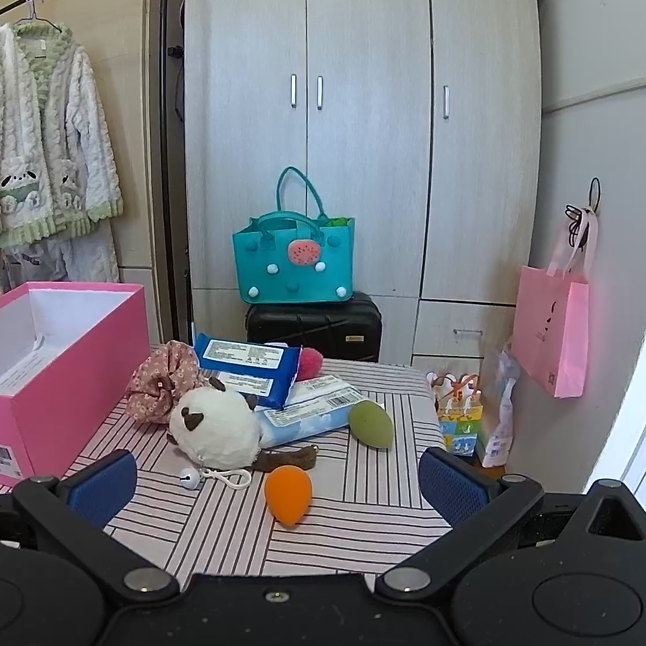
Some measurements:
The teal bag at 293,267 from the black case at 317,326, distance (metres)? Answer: 0.161
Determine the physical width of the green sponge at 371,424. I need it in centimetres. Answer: 5.4
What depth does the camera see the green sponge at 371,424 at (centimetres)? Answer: 42.9
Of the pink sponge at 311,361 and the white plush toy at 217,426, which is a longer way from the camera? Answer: pink sponge
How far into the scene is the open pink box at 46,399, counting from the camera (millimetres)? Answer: 350
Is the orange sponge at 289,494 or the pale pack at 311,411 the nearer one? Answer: orange sponge
